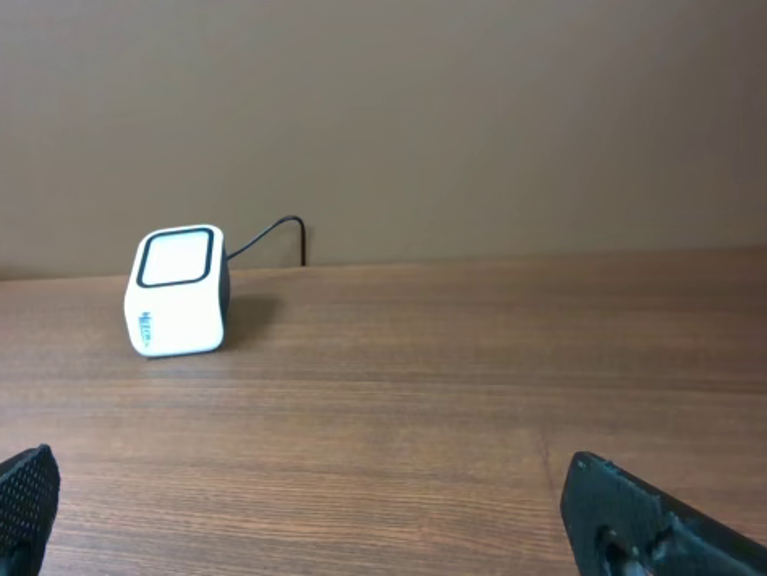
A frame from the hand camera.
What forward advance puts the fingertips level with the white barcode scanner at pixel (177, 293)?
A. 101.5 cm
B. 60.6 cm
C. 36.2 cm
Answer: C
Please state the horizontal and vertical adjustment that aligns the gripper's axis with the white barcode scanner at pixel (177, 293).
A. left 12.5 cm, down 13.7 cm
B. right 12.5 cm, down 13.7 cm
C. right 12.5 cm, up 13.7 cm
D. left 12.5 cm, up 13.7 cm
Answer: A
